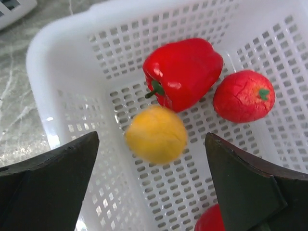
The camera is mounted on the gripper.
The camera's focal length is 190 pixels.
- What's the distance from my viewpoint to the glossy red plastic pepper at (x=183, y=72)?
A) 7.5 inches
B) 10.9 inches
- A
- Tell me how wide the round yellow plastic fruit at (x=159, y=125) is.
A) 1.2 inches
B) 2.5 inches
- B
- Estimate the true distance between the round yellow plastic fruit at (x=159, y=125) and the round red plastic fruit at (x=244, y=96).
A) 13.5 inches
B) 2.1 inches
C) 7.3 inches
D) 3.9 inches
- D
